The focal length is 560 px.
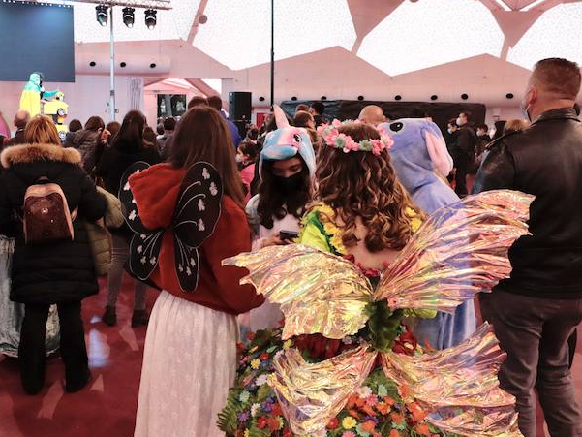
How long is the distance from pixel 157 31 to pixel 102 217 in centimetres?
1587

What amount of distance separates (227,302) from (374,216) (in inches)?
23.1

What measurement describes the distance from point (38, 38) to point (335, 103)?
8788 mm

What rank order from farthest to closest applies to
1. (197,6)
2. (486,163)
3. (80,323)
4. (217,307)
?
(197,6), (80,323), (486,163), (217,307)

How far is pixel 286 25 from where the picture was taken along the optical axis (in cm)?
1912

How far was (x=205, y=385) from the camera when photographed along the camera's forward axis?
6.73 ft

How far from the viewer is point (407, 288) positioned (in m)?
1.71

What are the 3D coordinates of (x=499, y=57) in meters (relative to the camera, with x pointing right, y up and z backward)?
(6.28, 5.17, -19.88)

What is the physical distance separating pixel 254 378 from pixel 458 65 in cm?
1965

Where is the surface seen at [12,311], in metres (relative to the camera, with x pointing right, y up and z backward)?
(-1.96, -0.66, -3.63)

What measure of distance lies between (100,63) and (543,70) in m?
15.0

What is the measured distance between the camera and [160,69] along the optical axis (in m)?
17.3

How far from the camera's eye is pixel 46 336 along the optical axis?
3712 mm

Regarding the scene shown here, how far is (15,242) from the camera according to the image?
10.8 ft

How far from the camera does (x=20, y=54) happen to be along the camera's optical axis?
13.5 meters

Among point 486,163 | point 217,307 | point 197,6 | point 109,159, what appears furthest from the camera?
point 197,6

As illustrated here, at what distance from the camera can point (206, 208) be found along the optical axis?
6.28 ft

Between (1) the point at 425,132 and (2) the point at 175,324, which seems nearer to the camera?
(2) the point at 175,324

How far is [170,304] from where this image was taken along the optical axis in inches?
81.4

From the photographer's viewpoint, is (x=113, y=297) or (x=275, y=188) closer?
(x=275, y=188)

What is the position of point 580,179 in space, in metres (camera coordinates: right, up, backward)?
(1.10, 0.16, -2.57)

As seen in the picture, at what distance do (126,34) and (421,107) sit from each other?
980 centimetres

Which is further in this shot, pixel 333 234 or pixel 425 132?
pixel 425 132
